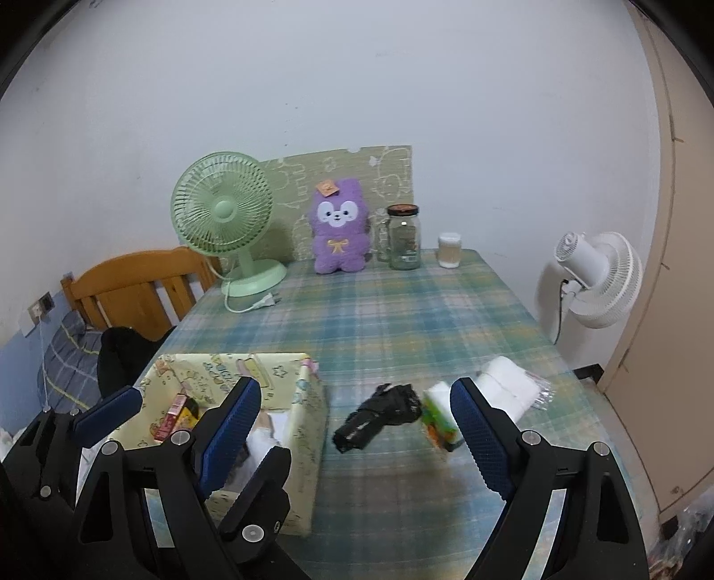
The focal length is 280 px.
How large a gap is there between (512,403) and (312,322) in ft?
1.119

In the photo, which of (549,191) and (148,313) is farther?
(148,313)

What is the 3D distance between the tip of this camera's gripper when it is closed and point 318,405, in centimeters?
14.7

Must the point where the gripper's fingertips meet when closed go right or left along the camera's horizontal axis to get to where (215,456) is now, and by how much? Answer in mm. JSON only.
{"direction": "left", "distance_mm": 44}

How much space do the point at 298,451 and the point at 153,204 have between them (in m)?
0.826

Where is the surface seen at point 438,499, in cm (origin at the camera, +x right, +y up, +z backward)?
(7.8, -18.0, -20.2)

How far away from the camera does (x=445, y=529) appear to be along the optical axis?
17.5cm

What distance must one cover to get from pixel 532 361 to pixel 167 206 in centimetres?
93.4

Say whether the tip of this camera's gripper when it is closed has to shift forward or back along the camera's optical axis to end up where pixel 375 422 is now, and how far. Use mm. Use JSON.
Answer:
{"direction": "forward", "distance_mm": 130}

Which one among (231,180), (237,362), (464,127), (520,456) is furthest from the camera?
(464,127)

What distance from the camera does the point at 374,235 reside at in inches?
27.32

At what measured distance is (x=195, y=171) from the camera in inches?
15.87

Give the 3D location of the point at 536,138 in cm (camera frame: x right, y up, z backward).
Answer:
(49.0, 45.6, -51.6)

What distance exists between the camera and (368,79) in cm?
47.8

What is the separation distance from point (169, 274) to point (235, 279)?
299 mm

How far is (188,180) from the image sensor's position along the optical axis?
15.91 inches

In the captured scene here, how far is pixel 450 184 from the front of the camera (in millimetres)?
614

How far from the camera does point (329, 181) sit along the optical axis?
60.4 centimetres

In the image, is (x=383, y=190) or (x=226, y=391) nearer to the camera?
(x=226, y=391)

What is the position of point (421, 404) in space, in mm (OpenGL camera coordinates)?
(73, -107, -283)

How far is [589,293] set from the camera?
541 millimetres

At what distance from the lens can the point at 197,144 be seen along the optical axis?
1.793ft

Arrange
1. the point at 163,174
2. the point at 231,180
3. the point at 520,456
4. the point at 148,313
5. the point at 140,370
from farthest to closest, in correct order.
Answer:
the point at 148,313, the point at 140,370, the point at 163,174, the point at 231,180, the point at 520,456

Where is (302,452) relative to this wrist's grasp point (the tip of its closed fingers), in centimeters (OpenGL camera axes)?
(-4.2, -7.7, -6.1)

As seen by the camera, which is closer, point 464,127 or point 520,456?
point 520,456

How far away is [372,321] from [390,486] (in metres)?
0.279

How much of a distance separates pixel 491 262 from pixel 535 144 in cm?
37.6
